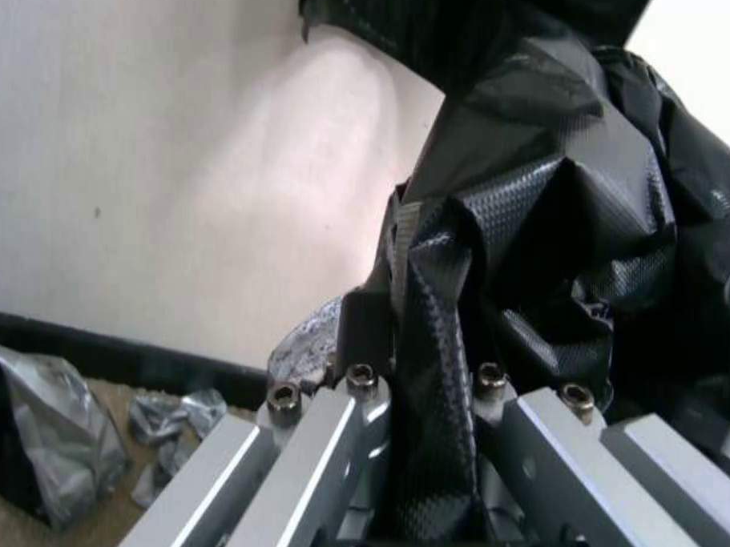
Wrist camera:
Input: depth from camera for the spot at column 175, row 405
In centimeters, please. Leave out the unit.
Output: 46.7
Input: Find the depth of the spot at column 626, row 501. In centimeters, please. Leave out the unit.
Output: 6.3
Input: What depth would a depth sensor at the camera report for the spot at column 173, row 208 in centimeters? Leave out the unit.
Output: 38.1
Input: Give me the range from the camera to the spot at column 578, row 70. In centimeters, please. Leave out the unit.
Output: 13.2
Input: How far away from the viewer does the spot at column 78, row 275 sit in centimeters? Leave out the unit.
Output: 39.1
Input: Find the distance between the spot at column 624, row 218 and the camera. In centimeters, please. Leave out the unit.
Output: 10.9
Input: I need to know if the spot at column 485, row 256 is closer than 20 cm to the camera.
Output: Yes
